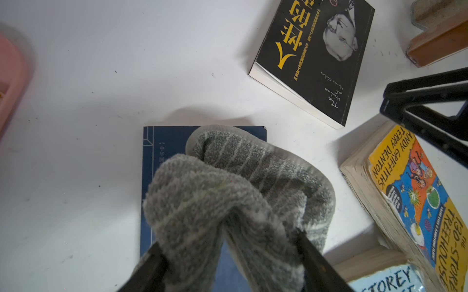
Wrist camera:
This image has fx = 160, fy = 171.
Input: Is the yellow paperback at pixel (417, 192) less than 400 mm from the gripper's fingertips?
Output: Yes.
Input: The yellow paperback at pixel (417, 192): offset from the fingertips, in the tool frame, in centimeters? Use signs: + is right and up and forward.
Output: (25.0, -6.8, 10.7)
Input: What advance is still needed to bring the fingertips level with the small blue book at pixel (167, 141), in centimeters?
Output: 8.9
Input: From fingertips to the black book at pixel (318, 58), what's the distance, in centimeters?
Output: 23.5
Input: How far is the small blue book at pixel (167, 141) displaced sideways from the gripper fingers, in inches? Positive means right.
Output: -2.7
